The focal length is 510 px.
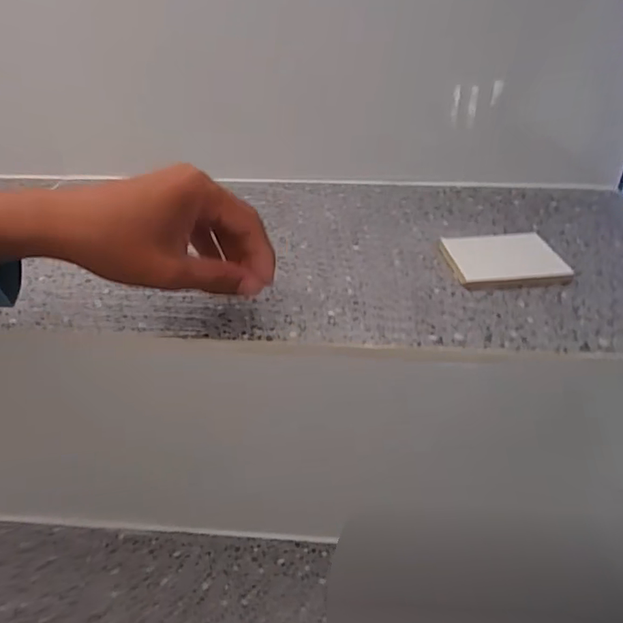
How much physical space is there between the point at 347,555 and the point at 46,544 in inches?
10.57

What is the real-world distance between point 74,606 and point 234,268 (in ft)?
1.040

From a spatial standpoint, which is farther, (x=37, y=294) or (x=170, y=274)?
(x=37, y=294)

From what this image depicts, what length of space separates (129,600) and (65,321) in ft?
0.777

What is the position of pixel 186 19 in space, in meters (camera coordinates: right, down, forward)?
(-0.132, -0.309, 0.544)

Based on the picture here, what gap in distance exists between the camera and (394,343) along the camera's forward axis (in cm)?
33.4

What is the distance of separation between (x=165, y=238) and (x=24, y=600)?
13.53 inches

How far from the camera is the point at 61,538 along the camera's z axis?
464 mm

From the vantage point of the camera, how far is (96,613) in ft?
1.349

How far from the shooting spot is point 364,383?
20.26 inches

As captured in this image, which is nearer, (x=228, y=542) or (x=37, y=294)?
(x=37, y=294)

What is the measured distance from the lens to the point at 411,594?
0.414m

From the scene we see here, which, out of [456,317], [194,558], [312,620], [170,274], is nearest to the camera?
[170,274]

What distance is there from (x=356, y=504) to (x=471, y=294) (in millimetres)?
226

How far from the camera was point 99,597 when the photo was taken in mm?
421

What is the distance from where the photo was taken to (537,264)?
390mm

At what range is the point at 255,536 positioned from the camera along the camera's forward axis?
0.461 m

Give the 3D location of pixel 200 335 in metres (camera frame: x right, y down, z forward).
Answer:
(-0.075, 0.016, 0.347)

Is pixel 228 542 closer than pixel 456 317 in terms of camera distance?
No

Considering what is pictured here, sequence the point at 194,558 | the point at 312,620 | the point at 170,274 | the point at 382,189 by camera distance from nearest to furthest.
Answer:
the point at 170,274, the point at 312,620, the point at 194,558, the point at 382,189

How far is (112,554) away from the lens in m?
0.450

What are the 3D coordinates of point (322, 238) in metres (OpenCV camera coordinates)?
(0.010, -0.064, 0.451)

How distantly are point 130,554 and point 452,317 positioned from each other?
34.3 centimetres
